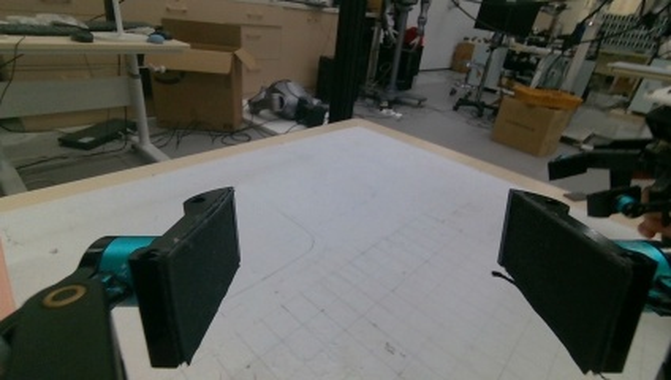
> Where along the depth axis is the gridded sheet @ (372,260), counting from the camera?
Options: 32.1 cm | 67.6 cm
32.1 cm
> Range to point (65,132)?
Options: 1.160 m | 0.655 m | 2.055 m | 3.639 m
2.055 m
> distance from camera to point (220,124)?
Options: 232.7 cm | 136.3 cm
232.7 cm
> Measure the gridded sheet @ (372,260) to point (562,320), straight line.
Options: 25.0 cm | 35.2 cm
25.0 cm
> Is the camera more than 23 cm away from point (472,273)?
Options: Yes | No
Yes
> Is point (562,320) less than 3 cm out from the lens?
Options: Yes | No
No
